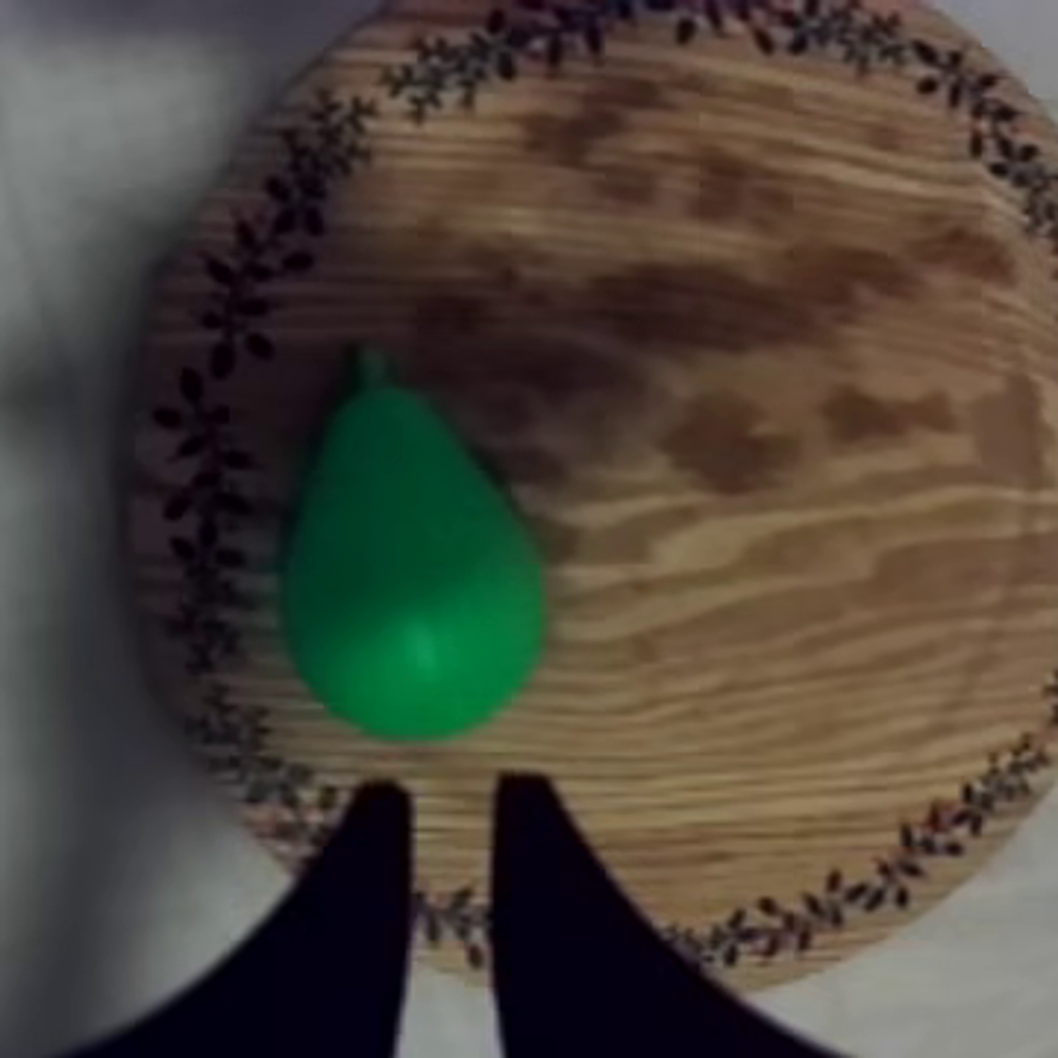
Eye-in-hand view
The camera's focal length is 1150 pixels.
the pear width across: 2.3 inches.
